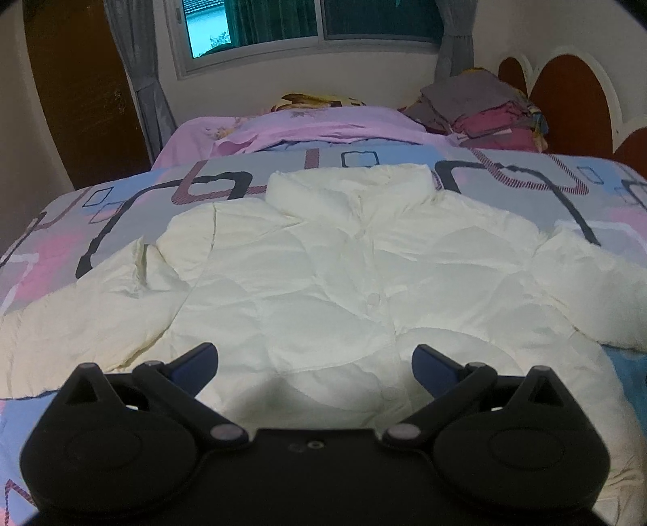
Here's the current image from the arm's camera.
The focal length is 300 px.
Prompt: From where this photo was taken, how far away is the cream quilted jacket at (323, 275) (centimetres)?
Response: About 29.5cm from the camera.

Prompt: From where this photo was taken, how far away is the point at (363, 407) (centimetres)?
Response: About 20.1cm from the camera.

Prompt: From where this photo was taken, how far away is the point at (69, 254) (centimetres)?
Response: About 38.5cm from the camera.

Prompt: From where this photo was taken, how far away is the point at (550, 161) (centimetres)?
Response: About 49.2cm from the camera.

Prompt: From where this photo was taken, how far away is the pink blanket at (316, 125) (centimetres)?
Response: About 67.1cm from the camera.

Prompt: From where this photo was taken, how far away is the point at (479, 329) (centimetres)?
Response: About 23.1cm from the camera.

